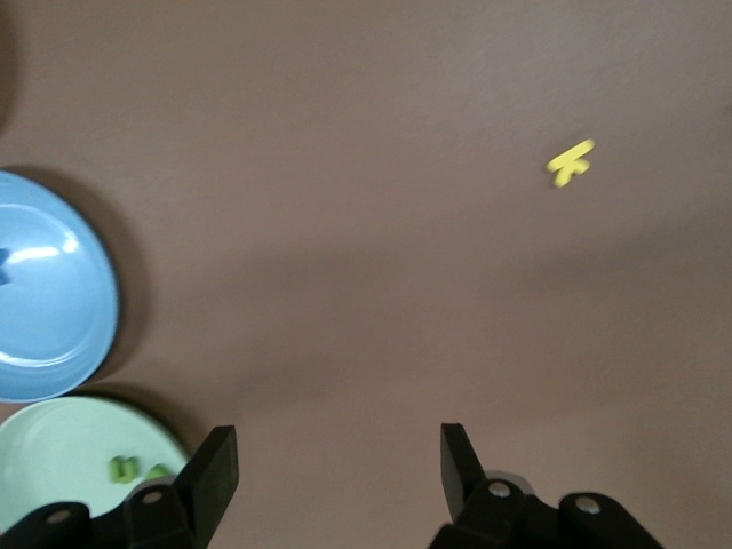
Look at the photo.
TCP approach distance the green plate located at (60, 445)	239 mm
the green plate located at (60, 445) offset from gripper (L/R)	left by 278 mm
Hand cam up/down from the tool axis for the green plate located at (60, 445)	down
